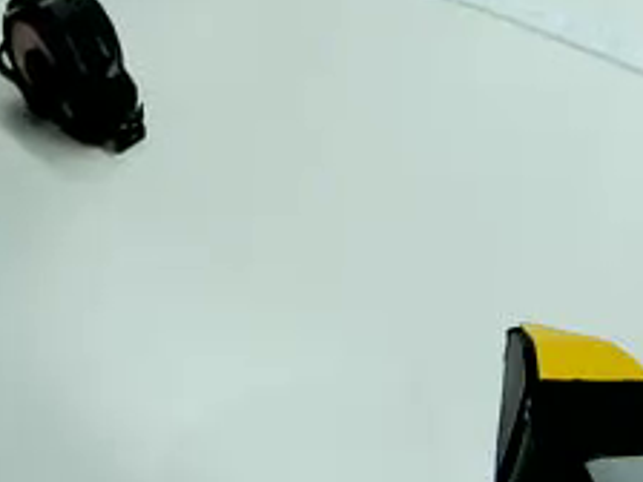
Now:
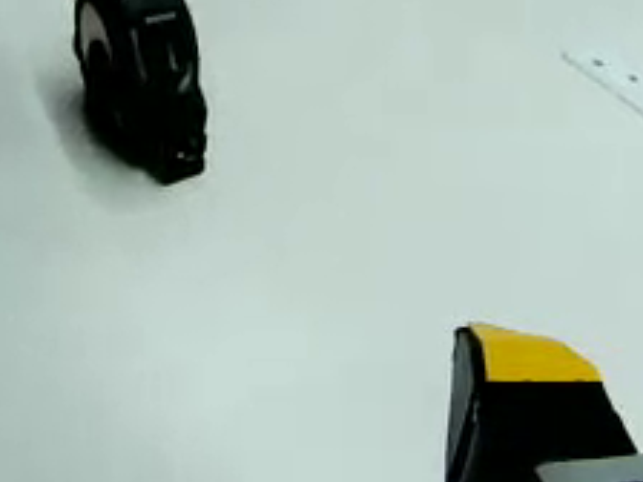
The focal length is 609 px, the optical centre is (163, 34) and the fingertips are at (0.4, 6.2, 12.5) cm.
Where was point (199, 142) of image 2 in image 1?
[136, 113]
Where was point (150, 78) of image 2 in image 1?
[89, 69]
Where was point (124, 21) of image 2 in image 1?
[57, 27]
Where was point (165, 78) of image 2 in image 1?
[99, 66]
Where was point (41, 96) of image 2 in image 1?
out of view
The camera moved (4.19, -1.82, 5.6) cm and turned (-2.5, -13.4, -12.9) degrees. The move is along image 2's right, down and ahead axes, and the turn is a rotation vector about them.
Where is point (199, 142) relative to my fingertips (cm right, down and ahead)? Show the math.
In image 1: (136, 113)
Lens distortion: small
Without the rotation = (136, 113) rotated by (2.5, 13.4, 12.9) degrees = (264, 95)
Parallax in x = 264 - 199 = 65 px
Pixels from centre = 264 - 163 = 101 px
Depth = (focal length · move right - pixels from centre · move ahead) / parallax = (609 · 4.19 - 101 · 5.6) / 65 = (2551.71 - 565.6) / 65 = 1986.11 / 65 = 30.6 cm
Right of the camera = (x - centre x) · depth / focal length = (199 - 163) · 30.6 / 609 = 1.8 cm
Down from the camera = (y - centre y) · depth / focal length = (142 - 34) · 30.6 / 609 = 5.4 cm
From the fingertips = (right, down, depth) - fingertips = (1.8, 5.4, 30.6) - (0.4, 6.2, 12.5) = (1.4, -0.8, 18.1) cm
Between the fingers? no
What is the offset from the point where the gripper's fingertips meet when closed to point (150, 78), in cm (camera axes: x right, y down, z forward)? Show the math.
In image 1: (89, 69)
Lens distortion: small
Without the rotation = (89, 69) rotated by (2.5, 13.4, 12.9) degrees = (228, 41)
Parallax in x = 228 - 150 = 78 px
Pixels from centre = 228 - 163 = 65 px
Depth = (focal length · move right - pixels from centre · move ahead) / parallax = (609 · 4.19 - 65 · 5.6) / 78 = (2551.71 - 364) / 78 = 2187.71 / 78 = 28.0 cm
Right of the camera = (x - centre x) · depth / focal length = (150 - 163) · 28.0 / 609 = -0.6 cm
Down from the camera = (y - centre y) · depth / focal length = (78 - 34) · 28.0 / 609 = 2.0 cm
From the fingertips = (right, down, depth) - fingertips = (-0.6, 2.0, 28.0) - (0.4, 6.2, 12.5) = (-1.0, -4.2, 15.5) cm
Between the fingers? no
